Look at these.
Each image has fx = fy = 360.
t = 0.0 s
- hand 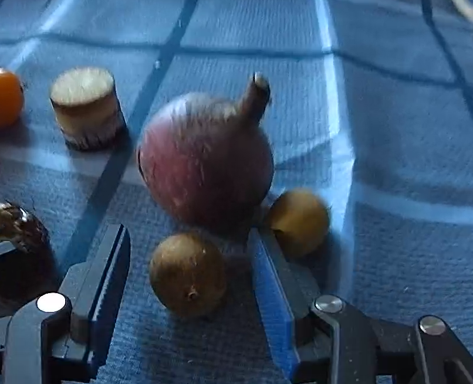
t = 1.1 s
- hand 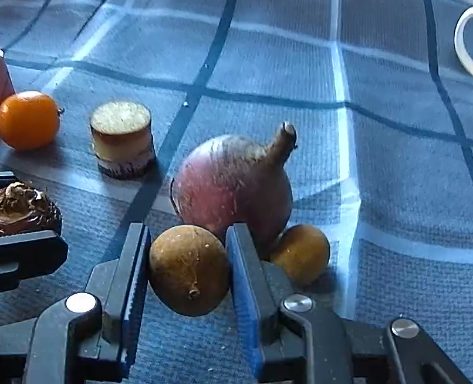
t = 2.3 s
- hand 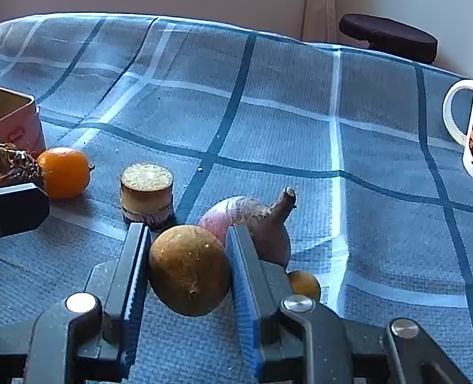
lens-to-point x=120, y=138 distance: 28.8 centimetres.
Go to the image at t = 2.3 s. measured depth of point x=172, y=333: 16.5 centimetres.
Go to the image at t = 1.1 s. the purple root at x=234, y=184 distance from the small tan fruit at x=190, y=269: 4.3 centimetres.
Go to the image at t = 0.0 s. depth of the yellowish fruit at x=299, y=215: 12.5 centimetres.
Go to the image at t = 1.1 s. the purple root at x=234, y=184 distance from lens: 13.5 centimetres.
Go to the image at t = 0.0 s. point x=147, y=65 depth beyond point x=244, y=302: 8.0 centimetres.
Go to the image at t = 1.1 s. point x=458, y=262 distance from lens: 16.4 centimetres.
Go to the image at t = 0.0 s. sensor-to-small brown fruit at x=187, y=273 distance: 10.9 centimetres.
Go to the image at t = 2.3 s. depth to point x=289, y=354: 7.4 centimetres.
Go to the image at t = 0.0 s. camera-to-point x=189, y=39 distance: 22.3 centimetres.
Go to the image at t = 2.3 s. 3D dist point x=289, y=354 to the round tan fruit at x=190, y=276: 3.9 centimetres.
